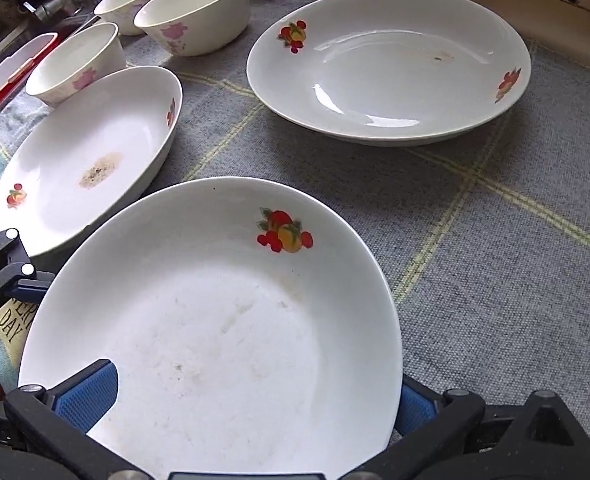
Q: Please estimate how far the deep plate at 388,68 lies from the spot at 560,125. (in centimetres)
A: About 12.2 cm.
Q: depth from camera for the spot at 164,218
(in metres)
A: The camera is 0.195 m from the spot at 164,218.
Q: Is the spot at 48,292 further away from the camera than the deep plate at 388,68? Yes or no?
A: No
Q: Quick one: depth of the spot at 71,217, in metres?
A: 0.250 m, roughly.
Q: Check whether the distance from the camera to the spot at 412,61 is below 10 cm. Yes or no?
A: No
